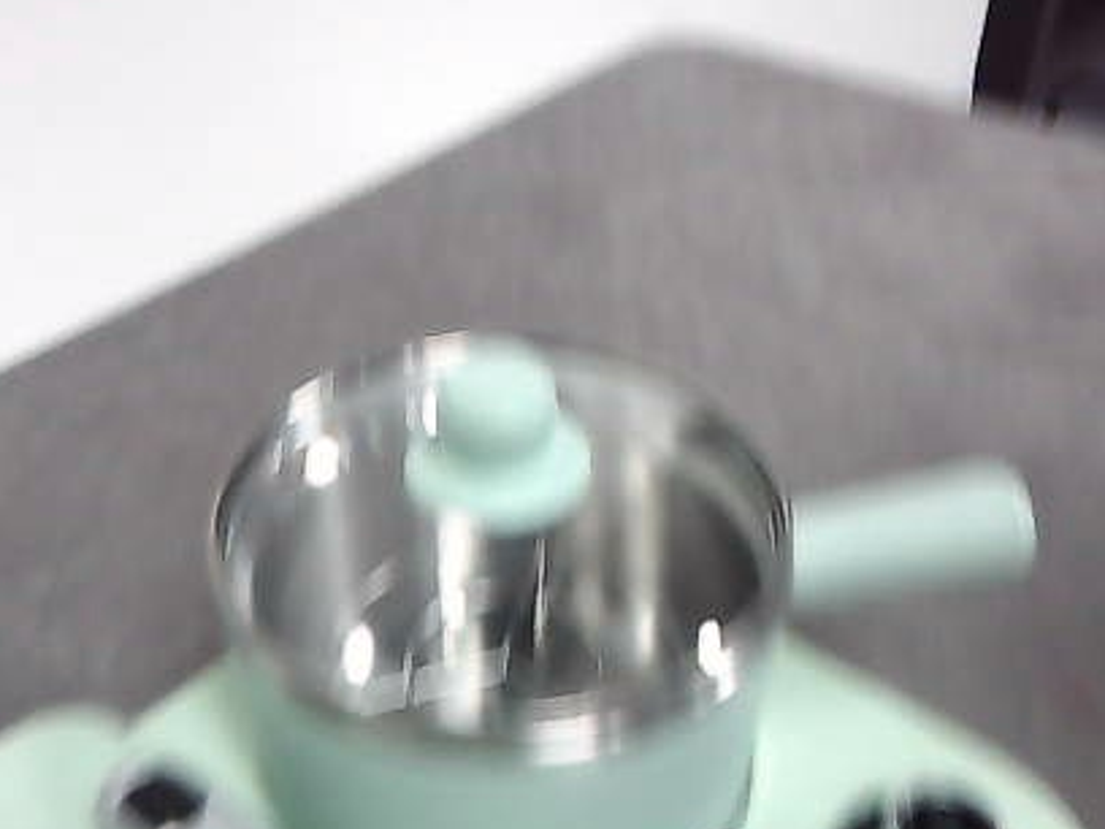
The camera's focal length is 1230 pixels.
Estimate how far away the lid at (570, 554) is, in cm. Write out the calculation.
Actual size ≈ 15.4 cm
Endpoints: (226, 489), (782, 595)
Size in pixels = √((782 - 226)² + (595 - 489)²) = 566 px
Depth = focal length × actual size / size in pixels = 1230 × 15.4 / 566 = 33.5 cm
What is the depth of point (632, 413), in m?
0.382
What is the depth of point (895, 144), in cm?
82.1
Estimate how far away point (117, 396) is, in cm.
65.0
